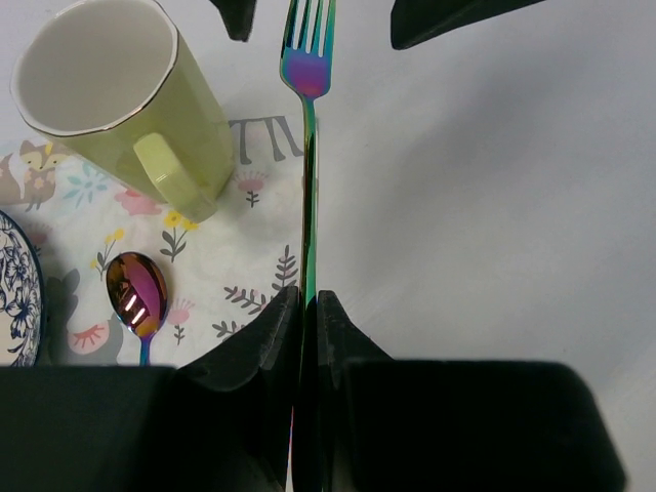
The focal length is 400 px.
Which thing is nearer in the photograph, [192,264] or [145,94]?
[145,94]

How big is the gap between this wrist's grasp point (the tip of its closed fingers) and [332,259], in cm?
10.7

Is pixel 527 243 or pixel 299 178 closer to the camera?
pixel 527 243

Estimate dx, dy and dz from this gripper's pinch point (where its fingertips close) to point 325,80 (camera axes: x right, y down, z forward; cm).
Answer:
(0.6, -9.2, 2.5)

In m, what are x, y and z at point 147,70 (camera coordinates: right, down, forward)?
(-0.099, -0.102, 0.223)

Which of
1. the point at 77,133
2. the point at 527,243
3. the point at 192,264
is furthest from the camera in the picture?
the point at 192,264

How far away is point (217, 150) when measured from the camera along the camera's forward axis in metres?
0.24

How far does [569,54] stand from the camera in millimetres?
277

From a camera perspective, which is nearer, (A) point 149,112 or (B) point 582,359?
(A) point 149,112

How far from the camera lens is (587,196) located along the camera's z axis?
246 mm

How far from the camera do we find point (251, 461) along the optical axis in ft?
0.22

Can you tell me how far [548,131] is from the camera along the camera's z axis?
0.26 m

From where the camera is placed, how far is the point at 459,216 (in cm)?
25.3

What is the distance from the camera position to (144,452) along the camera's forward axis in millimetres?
34

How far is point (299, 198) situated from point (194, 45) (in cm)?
16.9

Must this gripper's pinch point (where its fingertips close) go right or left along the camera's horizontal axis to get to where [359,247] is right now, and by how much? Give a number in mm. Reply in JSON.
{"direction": "right", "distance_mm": 28}

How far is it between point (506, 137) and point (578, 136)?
0.148ft

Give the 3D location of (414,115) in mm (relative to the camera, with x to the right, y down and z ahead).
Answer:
(63, -95, 278)

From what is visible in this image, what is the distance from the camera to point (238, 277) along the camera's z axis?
259mm

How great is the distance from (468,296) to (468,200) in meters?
0.06

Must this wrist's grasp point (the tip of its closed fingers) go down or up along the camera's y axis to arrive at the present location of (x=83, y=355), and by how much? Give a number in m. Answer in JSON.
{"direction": "down", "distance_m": 0.049}

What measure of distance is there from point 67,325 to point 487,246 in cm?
27.5

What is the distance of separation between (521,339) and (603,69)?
0.20 m

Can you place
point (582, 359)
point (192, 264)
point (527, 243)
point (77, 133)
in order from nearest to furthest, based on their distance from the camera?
point (77, 133), point (582, 359), point (527, 243), point (192, 264)

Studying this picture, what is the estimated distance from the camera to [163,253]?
0.27 meters

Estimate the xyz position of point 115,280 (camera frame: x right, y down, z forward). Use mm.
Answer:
(-128, 17, 244)

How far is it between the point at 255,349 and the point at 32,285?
0.807ft
